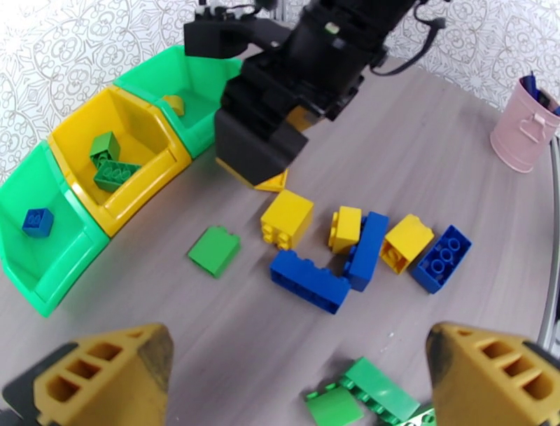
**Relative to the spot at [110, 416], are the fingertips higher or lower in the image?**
higher

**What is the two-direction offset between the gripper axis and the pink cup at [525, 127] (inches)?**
12.2 inches right, 1.8 inches up

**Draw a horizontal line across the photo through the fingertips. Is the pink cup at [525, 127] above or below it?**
above

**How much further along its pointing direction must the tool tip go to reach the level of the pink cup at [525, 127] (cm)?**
23.7 centimetres

